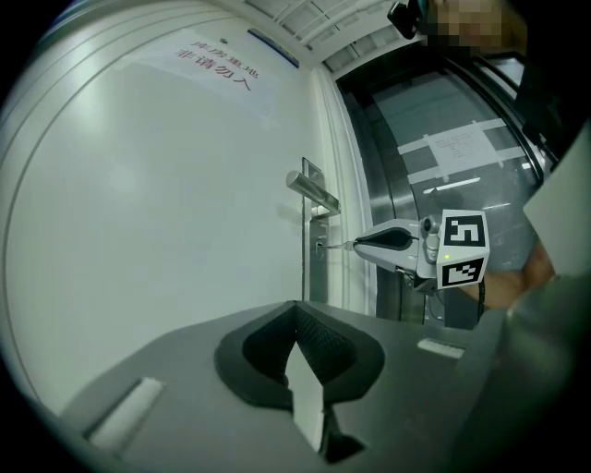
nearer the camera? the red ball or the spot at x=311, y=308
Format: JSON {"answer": null}
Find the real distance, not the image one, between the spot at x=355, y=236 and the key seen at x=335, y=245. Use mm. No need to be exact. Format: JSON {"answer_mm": 71}
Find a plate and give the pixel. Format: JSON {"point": [314, 235]}
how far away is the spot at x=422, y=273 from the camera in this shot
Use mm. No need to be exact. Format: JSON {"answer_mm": 136}
